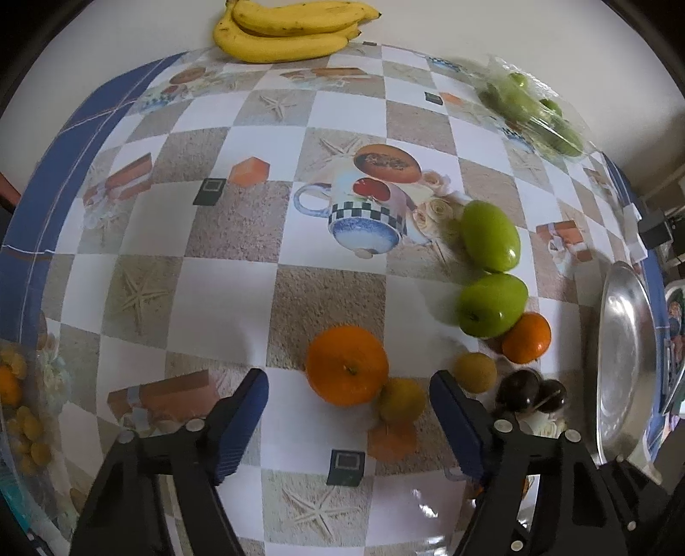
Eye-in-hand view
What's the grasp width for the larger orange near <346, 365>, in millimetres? Just about 39 mm.
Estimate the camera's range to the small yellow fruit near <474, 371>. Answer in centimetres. The small yellow fruit near <474, 371> sits about 13.4 cm away.
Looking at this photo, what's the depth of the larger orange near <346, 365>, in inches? Roughly 4.5 in.
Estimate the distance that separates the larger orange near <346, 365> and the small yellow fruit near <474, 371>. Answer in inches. Straight line: 3.0 in.
